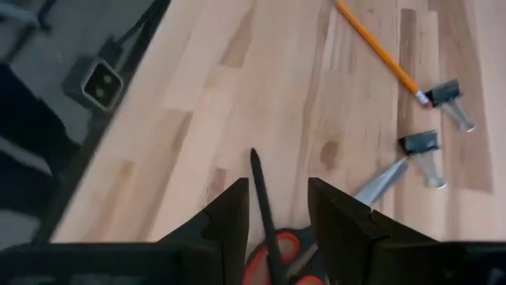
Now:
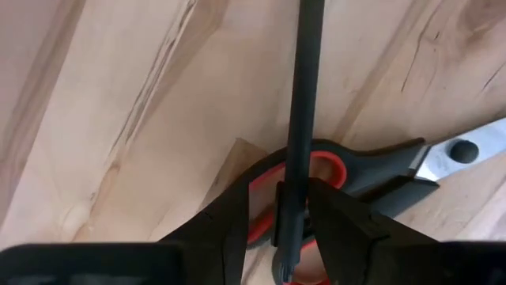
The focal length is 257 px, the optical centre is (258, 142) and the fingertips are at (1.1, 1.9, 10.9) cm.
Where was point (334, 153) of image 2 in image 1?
[290, 232]
